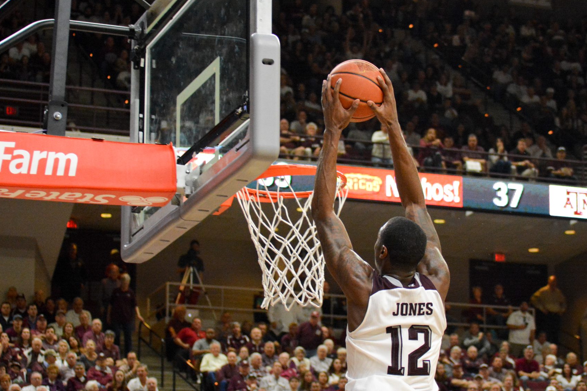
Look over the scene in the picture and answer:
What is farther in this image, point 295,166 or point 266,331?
point 266,331

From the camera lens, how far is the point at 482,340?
1666cm

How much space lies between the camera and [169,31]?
6.21 m

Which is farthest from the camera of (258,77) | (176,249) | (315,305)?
(176,249)

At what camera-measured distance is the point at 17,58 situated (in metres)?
16.4

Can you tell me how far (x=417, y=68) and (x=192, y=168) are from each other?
51.8ft

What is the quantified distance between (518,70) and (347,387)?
1886cm

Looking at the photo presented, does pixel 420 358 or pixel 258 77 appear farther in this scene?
pixel 258 77

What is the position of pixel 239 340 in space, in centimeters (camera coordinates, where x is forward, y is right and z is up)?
(1481, -75, -203)

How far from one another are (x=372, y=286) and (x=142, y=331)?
15.3 metres

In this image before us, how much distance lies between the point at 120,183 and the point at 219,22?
3.23 feet

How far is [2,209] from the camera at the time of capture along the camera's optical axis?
16038mm

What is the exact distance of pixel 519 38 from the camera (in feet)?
74.8

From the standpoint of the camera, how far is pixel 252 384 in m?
13.2

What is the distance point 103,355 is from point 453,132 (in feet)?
29.3

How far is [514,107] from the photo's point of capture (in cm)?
2105

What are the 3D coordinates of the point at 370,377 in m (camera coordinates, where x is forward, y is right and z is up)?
(3.77, 0.27, -0.65)

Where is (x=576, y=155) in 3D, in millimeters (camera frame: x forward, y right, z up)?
(20350, 5429, 765)

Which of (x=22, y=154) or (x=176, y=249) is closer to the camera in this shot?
(x=22, y=154)

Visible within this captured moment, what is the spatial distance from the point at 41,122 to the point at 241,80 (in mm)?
10882

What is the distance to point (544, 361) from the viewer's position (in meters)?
16.4

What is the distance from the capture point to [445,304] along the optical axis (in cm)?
1938

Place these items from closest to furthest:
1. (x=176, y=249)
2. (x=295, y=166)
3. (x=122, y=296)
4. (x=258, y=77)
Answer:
(x=258, y=77) → (x=295, y=166) → (x=122, y=296) → (x=176, y=249)
